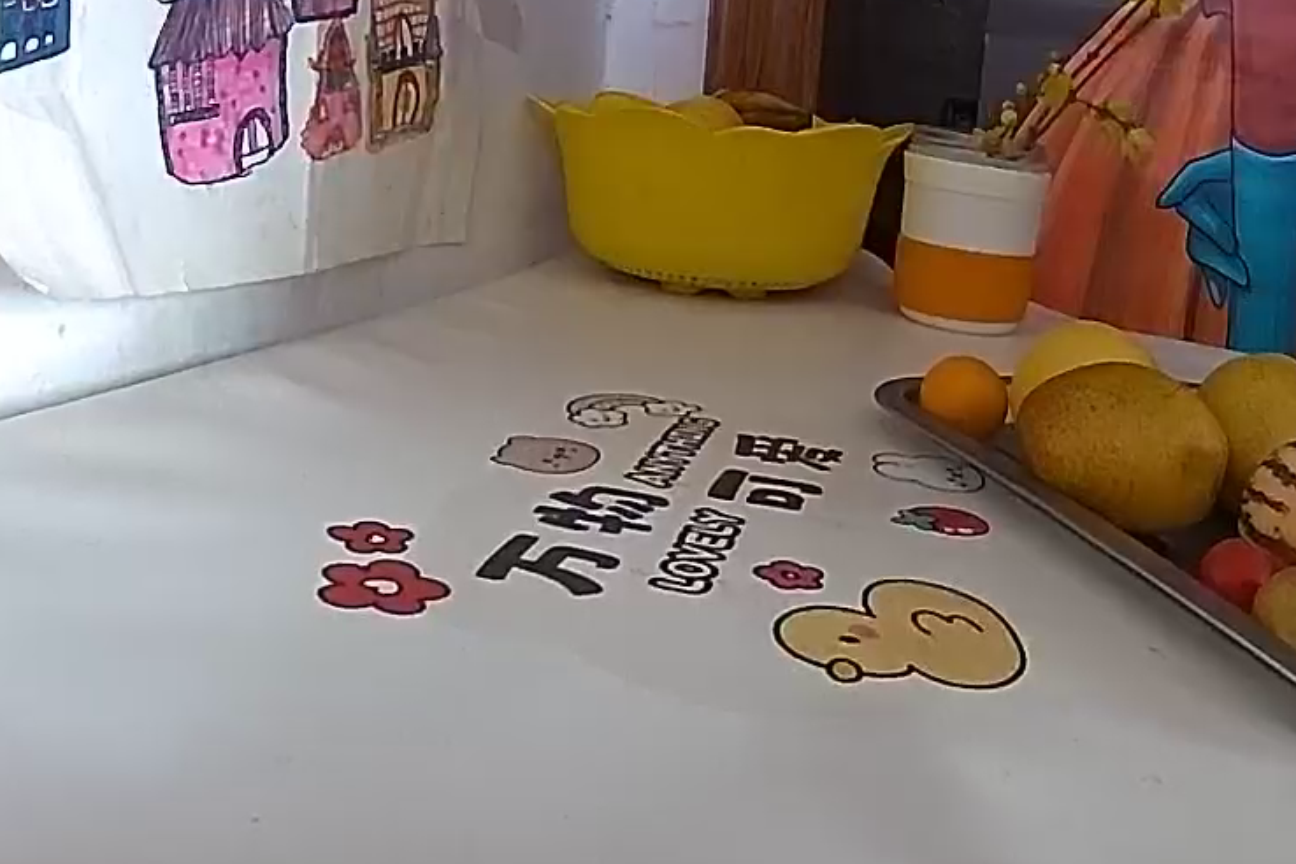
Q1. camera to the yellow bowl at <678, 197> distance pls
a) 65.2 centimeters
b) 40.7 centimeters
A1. a) 65.2 centimeters

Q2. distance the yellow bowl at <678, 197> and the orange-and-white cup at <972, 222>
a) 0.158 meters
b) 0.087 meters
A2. a) 0.158 meters

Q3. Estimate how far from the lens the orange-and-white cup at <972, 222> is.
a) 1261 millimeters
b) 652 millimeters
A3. b) 652 millimeters

